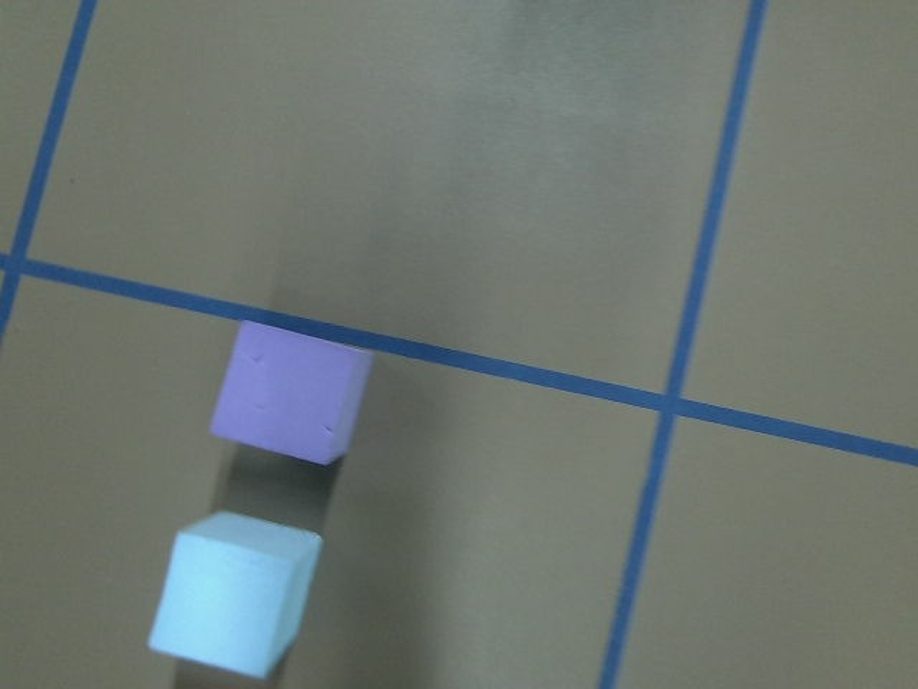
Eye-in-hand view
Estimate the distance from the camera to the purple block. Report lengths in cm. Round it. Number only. 32
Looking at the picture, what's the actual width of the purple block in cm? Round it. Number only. 7
